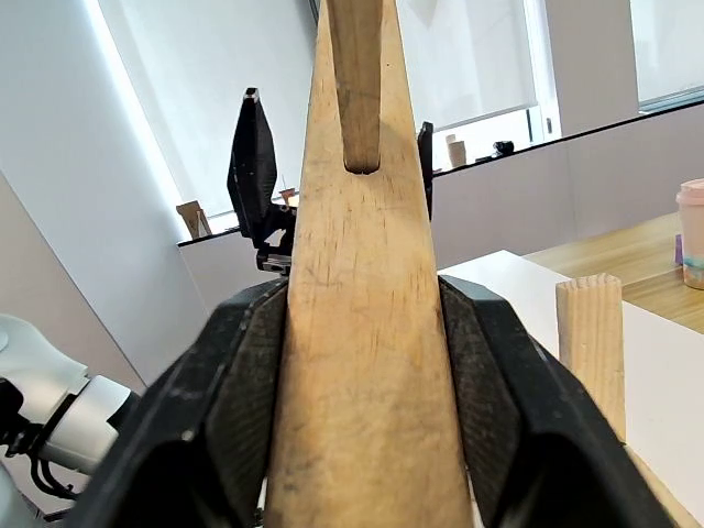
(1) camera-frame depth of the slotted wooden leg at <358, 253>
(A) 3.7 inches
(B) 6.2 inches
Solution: (A)
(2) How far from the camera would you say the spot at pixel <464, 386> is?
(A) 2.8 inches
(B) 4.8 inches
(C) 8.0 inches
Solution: (A)
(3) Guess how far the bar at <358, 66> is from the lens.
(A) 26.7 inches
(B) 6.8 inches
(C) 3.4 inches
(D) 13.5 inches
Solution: (C)
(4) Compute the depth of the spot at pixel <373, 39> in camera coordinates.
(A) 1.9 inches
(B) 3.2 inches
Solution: (B)
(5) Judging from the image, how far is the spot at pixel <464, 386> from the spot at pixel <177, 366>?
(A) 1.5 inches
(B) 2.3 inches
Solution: (B)
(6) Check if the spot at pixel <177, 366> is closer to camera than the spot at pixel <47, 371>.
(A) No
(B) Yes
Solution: (B)
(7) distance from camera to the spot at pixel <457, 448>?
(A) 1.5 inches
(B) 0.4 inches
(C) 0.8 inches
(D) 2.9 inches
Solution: (D)
